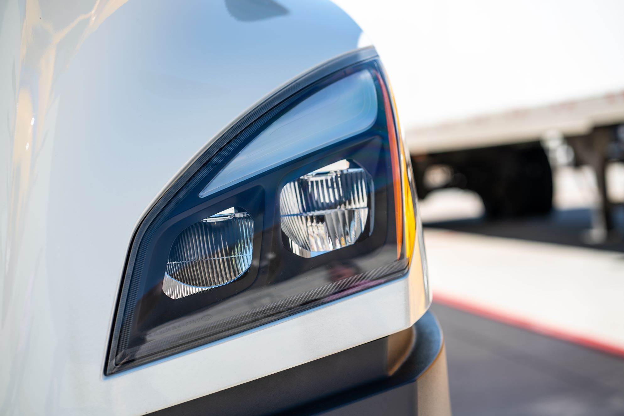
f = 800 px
distance from the black headlight housing at 269,246 to the black headlight trim at 207,168	14.9 cm.
the smaller headlamp bulb housing at 325,209 span across	16.1 cm.
the black headlight trim length	60.6 cm.
the black headlight housing at 269,246 z-depth	118.9 cm.
